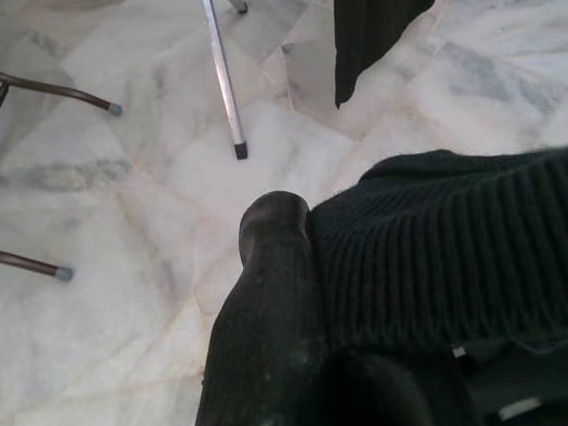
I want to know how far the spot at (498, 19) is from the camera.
Seen from the camera, the spot at (498, 19) lies at a depth of 92.1 centimeters.
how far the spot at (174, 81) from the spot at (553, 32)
The 3D distance between the spot at (174, 81) and the spot at (553, 32) comes to 81.7 centimeters.
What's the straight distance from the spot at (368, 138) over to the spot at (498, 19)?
The distance of the spot at (368, 138) from the spot at (498, 19) is about 41.2 centimeters.
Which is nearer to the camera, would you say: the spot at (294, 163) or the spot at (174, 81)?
Between the spot at (174, 81) and the spot at (294, 163), the nearer to the camera turns out to be the spot at (294, 163).
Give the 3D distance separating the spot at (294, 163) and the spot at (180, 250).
From the spot at (294, 163) to the spot at (180, 250) it is 27.1 centimeters.
